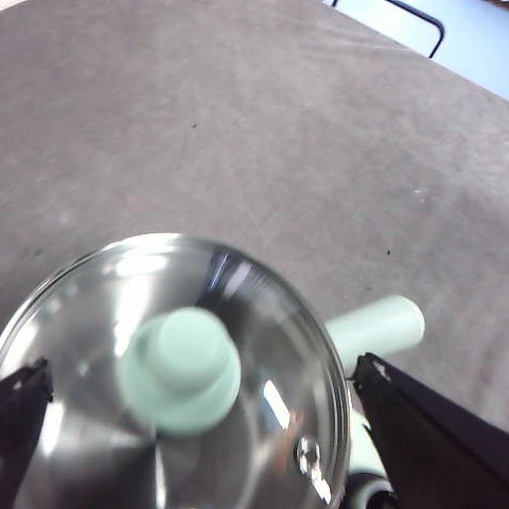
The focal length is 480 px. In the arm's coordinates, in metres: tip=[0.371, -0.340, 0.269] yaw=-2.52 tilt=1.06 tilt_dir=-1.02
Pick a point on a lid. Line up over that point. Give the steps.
Lid: at (110, 466)
Where the gripper would land: (185, 468)
Gap right in the picture ≈ -0.029 m
Gap up in the picture ≈ 0.001 m
Picture right, in the arm's axes = (cos(yaw), sin(yaw)) = (cos(-2.52), sin(-2.52)) = (-0.813, -0.582)
Picture up, in the arm's axes = (-sin(yaw), cos(yaw)) = (0.582, -0.813)
Move = gap right × picture right + gap up × picture up = -0.029 × (-0.813, -0.582) + 0.001 × (0.582, -0.813) = (0.024, 0.016) m
New position = tip + move = (0.371, -0.340) + (0.024, 0.016) = (0.395, -0.324) m
Distance to move = √(0.024² + 0.016²) = 0.029 m
Lined up before the move (within 0.02 m)? 0.029 ≥ 0.02, so no
